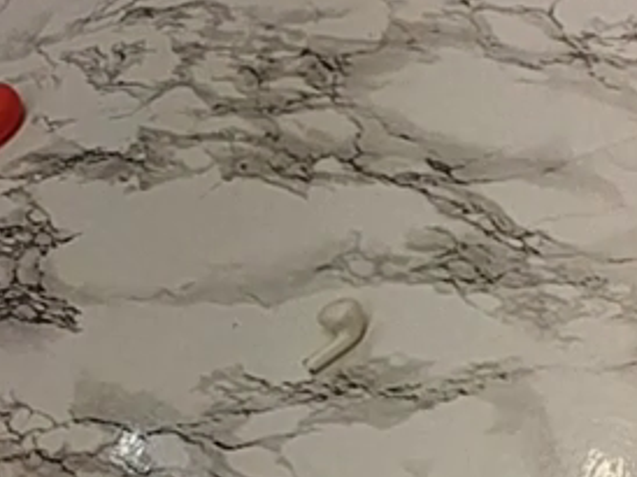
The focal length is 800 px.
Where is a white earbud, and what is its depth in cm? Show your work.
Position in the image: (338, 333)
Opposite edges: (330, 364), (349, 299)
Size in the image = √((349 - 330)² + (364 - 299)²) = 68 px
Actual size ≈ 2.6 cm
Distance from the camera = focal length · actual size / size in the image = 800 · 2.6 / 68 = 30.6 cm
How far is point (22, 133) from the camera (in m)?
0.469
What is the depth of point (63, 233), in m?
0.403
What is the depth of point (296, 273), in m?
0.338
